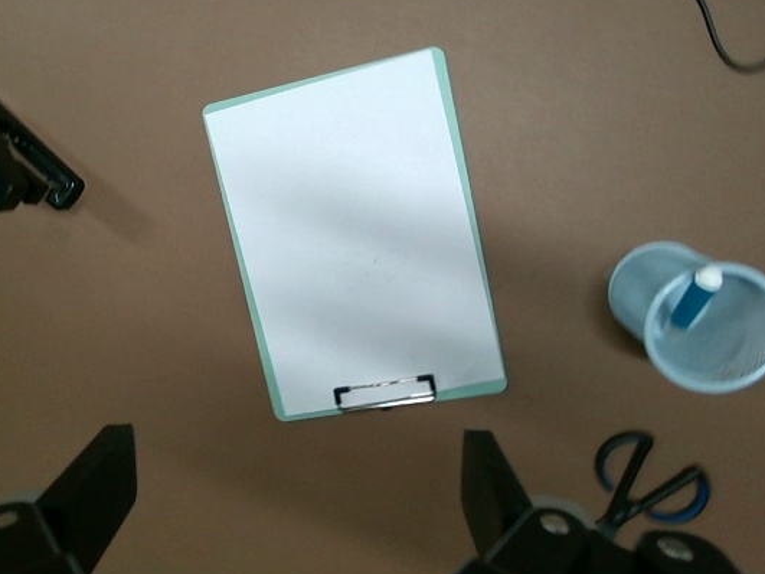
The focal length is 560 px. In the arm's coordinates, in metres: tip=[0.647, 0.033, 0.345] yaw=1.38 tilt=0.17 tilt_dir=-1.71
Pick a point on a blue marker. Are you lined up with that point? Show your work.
Blue marker: pixel (692, 302)
Going straight down, the gripper lands at: (391, 257)
Offset right in the picture ≈ 0.214 m
Offset up in the picture ≈ -0.014 m
Picture right, in the arm's axes = (cos(yaw), sin(yaw)) = (cos(1.38), sin(1.38)) = (0.190, 0.982)
Picture up, in the arm's axes = (-sin(yaw), cos(yaw)) = (-0.982, 0.190)
Move = offset right * picture right + offset up * picture up = 0.214 * (0.190, 0.982) + (-0.014) * (-0.982, 0.190) = (0.054, 0.207) m
Goal = tip + move = (0.647, 0.033) + (0.054, 0.207) = (0.701, 0.240) m
Length of the move = sqrt(0.054^2 + 0.207^2) = 0.214 m
Lined up (within 0.02 m)? 0.214 >= 0.02, so no
